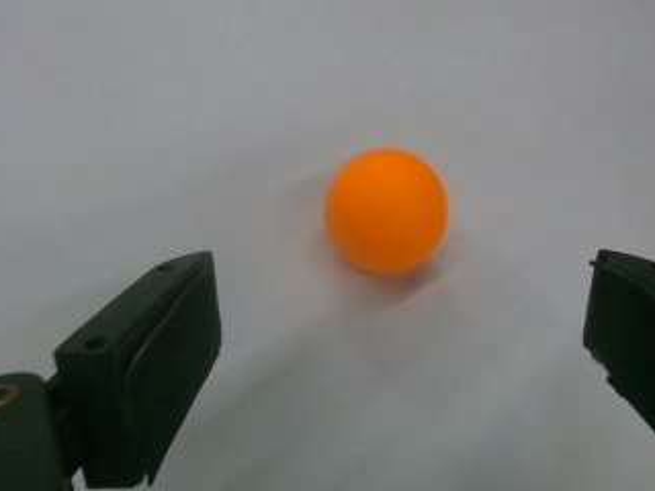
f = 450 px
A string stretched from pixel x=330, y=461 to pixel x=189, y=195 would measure 10.1 cm.
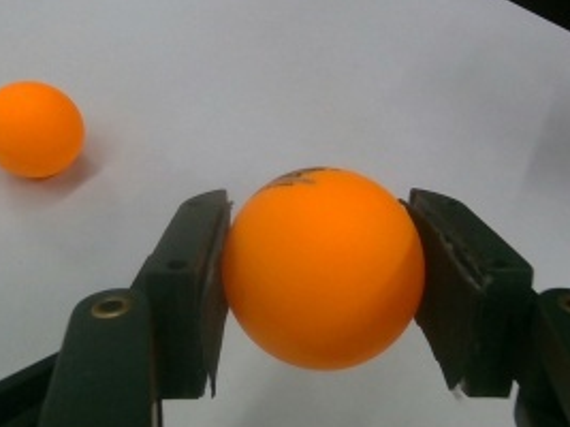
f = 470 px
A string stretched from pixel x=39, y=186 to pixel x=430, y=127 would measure 21.8 cm.
